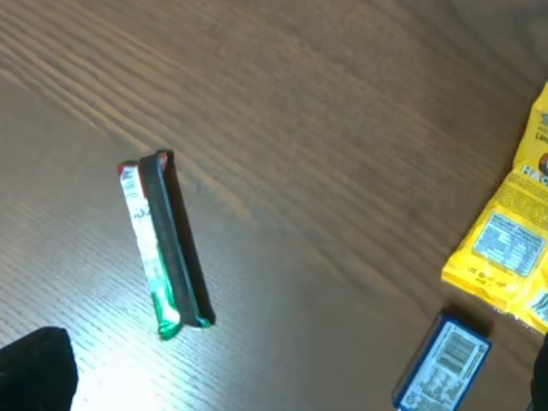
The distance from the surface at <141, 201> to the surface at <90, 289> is 8.2 cm.
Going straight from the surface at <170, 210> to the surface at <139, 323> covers 9.1 cm.
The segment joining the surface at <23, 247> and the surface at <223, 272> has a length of 15.7 cm.
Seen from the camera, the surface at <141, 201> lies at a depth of 37.8 cm.
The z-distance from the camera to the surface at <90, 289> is 39.7 cm.
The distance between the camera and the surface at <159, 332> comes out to 38.2 cm.
